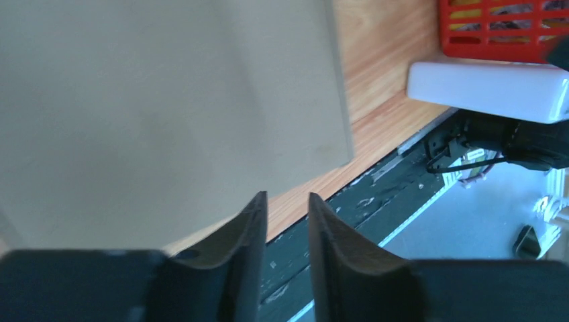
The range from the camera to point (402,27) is 34.9 cm.
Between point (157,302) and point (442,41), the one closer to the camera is point (157,302).
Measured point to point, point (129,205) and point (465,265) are 27.3 cm apart.
